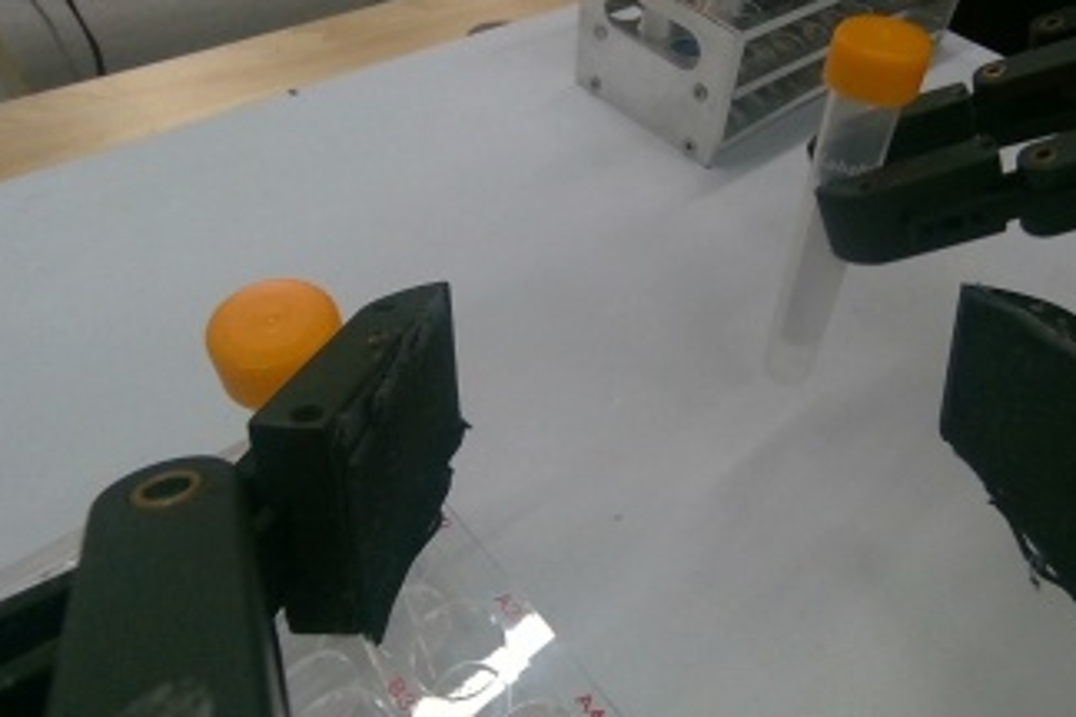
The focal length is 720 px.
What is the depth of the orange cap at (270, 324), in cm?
11.4
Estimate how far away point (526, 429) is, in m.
0.25
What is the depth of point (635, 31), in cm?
36.1
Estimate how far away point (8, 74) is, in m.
1.25
